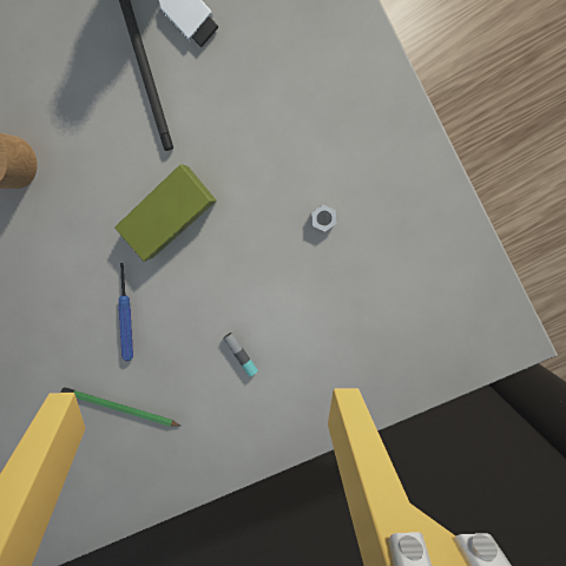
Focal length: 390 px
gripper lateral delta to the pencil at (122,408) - 10.4cm to the left
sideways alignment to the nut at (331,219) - 9.0cm to the right
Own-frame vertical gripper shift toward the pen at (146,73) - up
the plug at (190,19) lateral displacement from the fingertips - 2.3cm to the left
